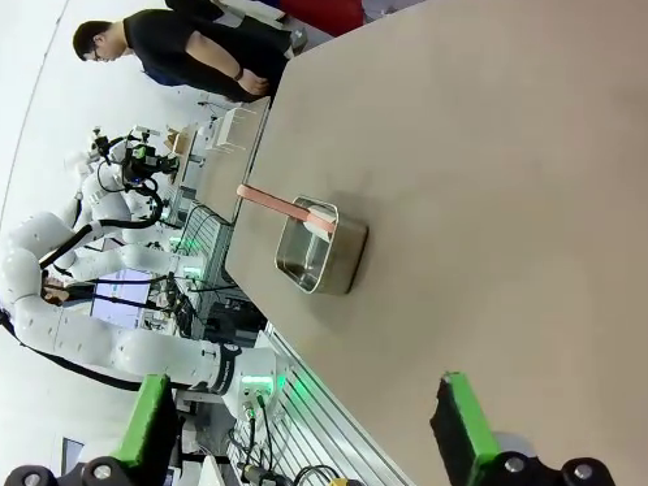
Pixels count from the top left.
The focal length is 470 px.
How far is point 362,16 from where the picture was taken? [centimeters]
Roughly 260.0 cm from the viewpoint.
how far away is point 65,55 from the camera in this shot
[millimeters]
It's roughly 3895 mm from the lens.
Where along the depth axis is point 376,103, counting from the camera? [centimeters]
It's about 72.4 cm away.
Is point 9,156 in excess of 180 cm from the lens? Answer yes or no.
Yes
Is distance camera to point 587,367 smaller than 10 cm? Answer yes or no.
No
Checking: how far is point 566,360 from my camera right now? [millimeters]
Around 336 mm.
